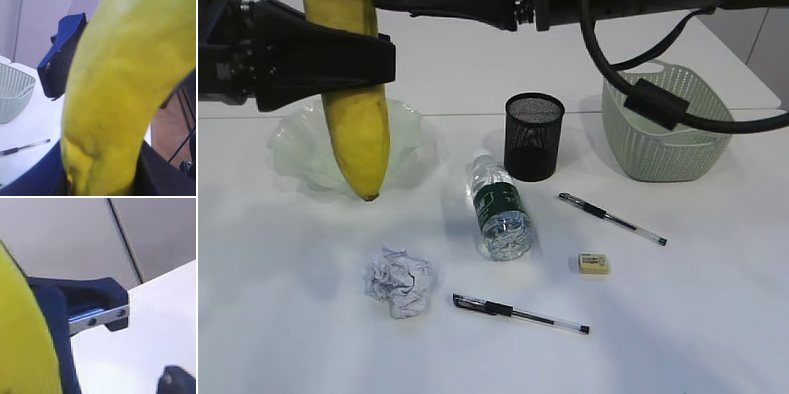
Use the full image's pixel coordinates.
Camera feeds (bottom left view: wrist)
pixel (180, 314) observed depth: 70.7 centimetres
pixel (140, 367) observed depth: 64.4 centimetres
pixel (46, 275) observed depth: 131.2 centimetres
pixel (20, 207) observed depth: 121.1 centimetres
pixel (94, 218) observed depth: 127.2 centimetres
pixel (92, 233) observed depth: 129.0 centimetres
